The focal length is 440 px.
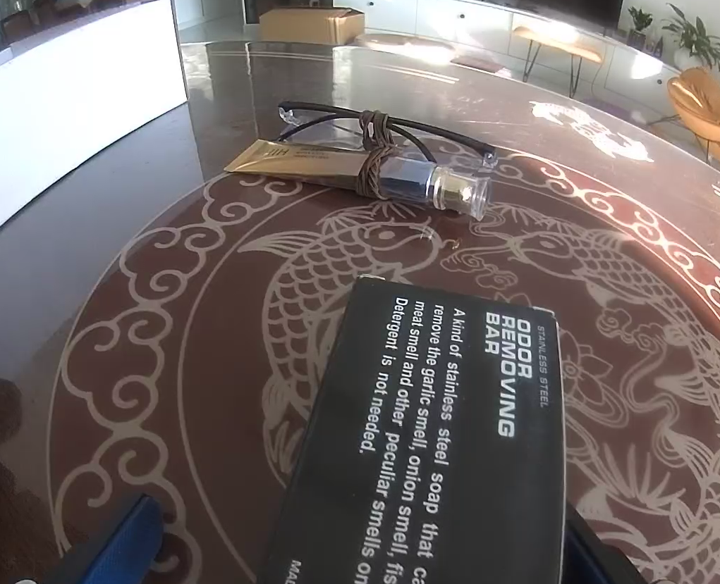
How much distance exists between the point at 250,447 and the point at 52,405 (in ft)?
0.261

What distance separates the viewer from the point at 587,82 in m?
2.035

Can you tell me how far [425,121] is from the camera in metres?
0.287

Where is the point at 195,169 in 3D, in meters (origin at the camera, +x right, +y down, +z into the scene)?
(-0.094, -0.075, 0.235)

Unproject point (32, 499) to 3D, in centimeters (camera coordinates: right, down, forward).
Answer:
(-10.7, 6.2, 9.9)

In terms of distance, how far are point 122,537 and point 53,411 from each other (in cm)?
7.6

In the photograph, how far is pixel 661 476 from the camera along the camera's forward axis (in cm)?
11.2

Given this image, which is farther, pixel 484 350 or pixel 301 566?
pixel 484 350

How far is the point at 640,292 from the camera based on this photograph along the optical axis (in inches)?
6.87

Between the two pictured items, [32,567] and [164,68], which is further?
[164,68]

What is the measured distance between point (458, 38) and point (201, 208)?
270.7 centimetres

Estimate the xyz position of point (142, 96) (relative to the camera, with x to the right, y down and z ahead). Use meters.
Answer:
(-0.162, -0.159, 0.282)

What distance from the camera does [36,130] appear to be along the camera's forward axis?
210 millimetres

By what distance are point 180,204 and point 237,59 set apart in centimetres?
31.7

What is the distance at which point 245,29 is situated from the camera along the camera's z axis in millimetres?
2825

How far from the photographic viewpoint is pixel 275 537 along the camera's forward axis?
7.0 cm

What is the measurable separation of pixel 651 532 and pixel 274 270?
16.7 centimetres

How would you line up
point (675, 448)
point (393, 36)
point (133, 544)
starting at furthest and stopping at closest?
point (393, 36) → point (675, 448) → point (133, 544)

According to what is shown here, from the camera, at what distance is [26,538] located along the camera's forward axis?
3.51 inches

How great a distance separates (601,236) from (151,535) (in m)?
0.233

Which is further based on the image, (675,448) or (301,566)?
(675,448)

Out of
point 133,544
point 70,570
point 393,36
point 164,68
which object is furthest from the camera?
point 393,36

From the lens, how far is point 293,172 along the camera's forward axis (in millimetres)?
216
